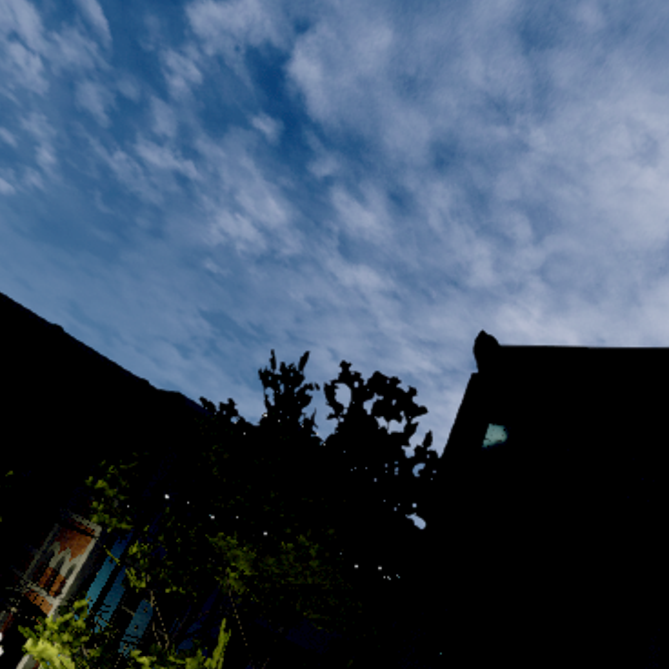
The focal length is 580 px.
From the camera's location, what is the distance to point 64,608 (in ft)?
29.2

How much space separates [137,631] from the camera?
53.7 feet

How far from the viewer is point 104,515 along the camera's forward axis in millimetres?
9189

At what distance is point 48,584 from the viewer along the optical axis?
829 inches

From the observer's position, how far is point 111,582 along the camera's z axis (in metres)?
18.2

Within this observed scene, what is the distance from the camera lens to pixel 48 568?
2140 cm

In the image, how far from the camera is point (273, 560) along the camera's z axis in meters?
8.71

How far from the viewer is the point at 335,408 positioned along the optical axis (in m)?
9.72
